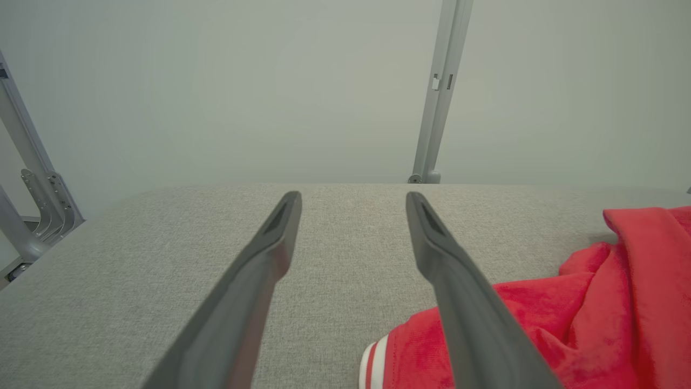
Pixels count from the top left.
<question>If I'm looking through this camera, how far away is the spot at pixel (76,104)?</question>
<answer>59.6 centimeters.</answer>
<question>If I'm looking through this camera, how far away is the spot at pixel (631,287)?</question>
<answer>19.9 centimeters.</answer>
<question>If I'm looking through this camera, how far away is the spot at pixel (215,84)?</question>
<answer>59.9 centimeters.</answer>
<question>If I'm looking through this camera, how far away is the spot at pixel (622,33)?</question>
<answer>59.3 centimeters.</answer>
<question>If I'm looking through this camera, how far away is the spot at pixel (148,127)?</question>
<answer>63.5 centimeters.</answer>
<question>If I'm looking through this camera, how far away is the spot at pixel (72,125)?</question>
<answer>61.8 centimeters.</answer>
